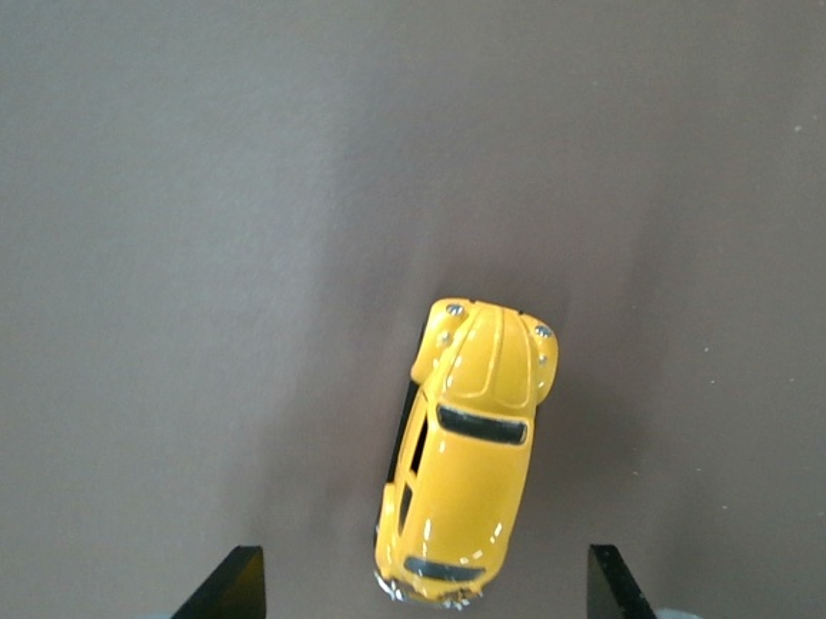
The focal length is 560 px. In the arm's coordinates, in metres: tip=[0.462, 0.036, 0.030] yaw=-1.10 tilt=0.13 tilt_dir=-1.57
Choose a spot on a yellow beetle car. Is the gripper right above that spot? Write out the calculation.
Yellow beetle car: at (465, 455)
Going straight down, the gripper lands at: (425, 541)
Offset right in the image: about 0.013 m
Offset up in the image: about 0.027 m
Image right, in the arm's axes = (cos(yaw), sin(yaw)) = (cos(-1.10), sin(-1.10)) = (0.454, -0.891)
Image up, in the arm's axes = (-sin(yaw), cos(yaw)) = (0.891, 0.454)
Move = offset right * image right + offset up * image up = 0.013 * (0.454, -0.891) + 0.027 * (0.891, 0.454) = (0.030, 0.001) m
Target = tip + move = (0.462, 0.036) + (0.030, 0.001) = (0.492, 0.037) m
Distance to move = sqrt(0.030^2 + 0.001^2) = 0.030 m
Lined up (within 0.02 m)? 0.030 >= 0.02, so no
